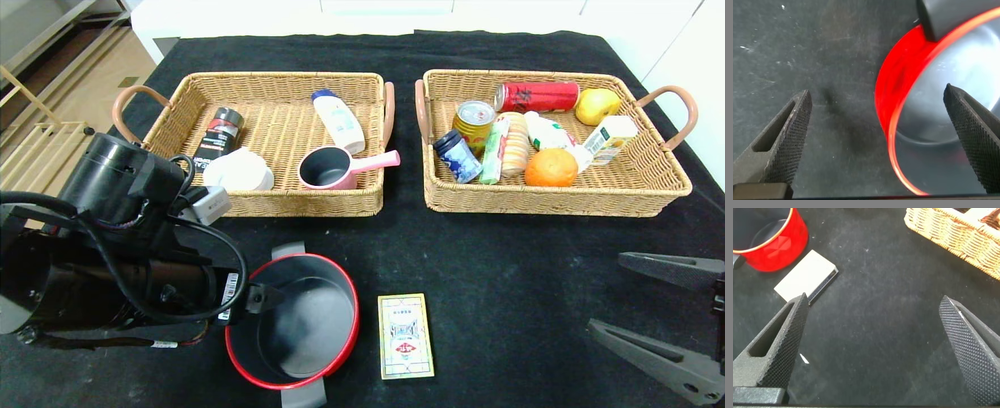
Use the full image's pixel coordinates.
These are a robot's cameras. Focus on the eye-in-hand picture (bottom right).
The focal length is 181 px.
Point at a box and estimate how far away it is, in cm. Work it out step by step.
Position in the image: (806, 275)
Opposite edges: (786, 301), (827, 259)
Size in pixels = sqrt((827 - 786)**2 + (301 - 259)**2) = 59 px
True size ~ 9.6 cm
Depth = focal length * true size / size in pixels = 181 * 9.6 / 59 = 29.5 cm
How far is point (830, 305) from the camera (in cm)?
29.2
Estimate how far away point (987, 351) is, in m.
0.077
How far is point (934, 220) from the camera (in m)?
0.261
